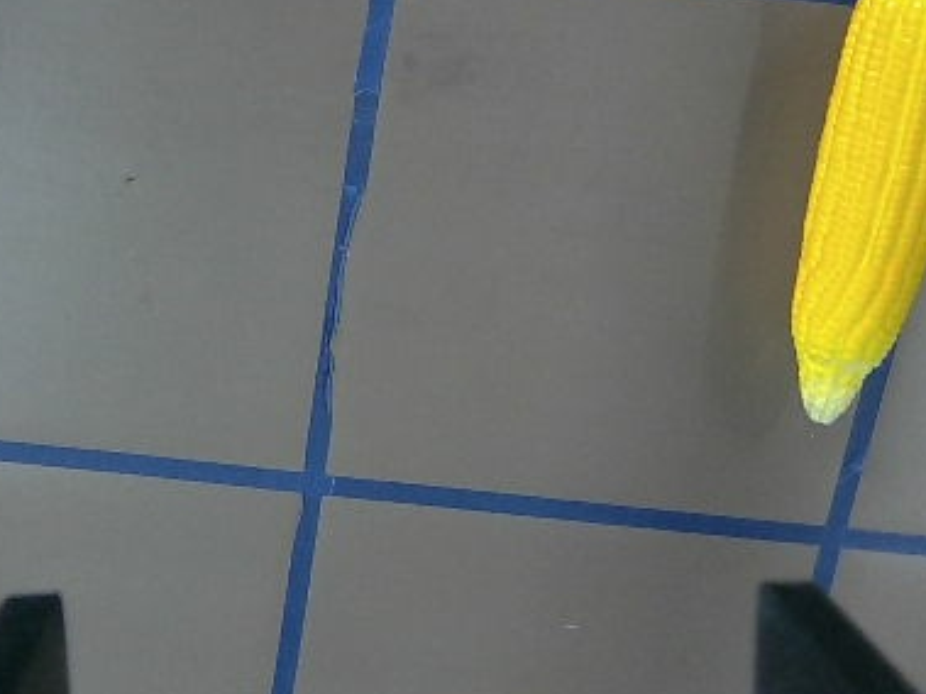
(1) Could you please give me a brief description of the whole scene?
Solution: A yellow corn cob, or something that looks like one, lies at the upper right on a plain grey surface, partly out of view. Strips of blue tape cross the surface in a grid. Two dark, blurry shapes, probably the gripper's fingers, show at the bottom corners.
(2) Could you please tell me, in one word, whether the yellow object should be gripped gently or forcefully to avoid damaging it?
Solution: Gently
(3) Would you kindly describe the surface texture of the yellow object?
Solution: Rows of small kernel-like bumps
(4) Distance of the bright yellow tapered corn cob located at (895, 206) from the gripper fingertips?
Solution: About 13.5 inches.
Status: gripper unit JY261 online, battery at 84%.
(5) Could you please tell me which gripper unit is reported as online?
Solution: Unit JY261
